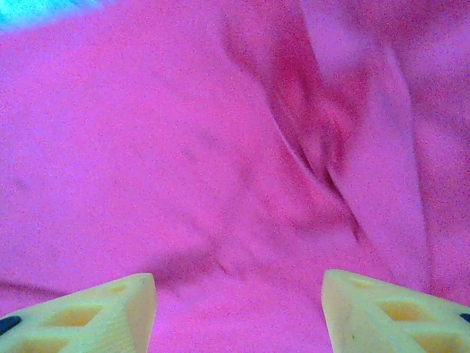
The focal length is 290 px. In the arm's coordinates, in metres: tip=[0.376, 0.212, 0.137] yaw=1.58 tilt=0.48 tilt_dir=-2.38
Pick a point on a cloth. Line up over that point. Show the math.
Cloth: at (233, 150)
Going straight down, the gripper lands at: (294, 210)
Offset right in the picture ≈ -0.045 m
Offset up in the picture ≈ 0.043 m
Picture right, in the arm's axes = (cos(yaw), sin(yaw)) = (cos(1.58), sin(1.58)) = (-0.009, 1.000)
Picture up, in the arm's axes = (-sin(yaw), cos(yaw)) = (-1.000, -0.009)
Move = offset right × picture right + offset up × picture up = -0.045 × (-0.009, 1.000) + 0.043 × (-1.000, -0.009) = (-0.043, -0.045) m
Target = tip + move = (0.376, 0.212) + (-0.043, -0.045) = (0.333, 0.167) m
Length of the move = √((-0.043)² + (-0.045)²) = 0.062 m
Lined up before the move (within 0.02 m)? 0.062 ≥ 0.02, so no
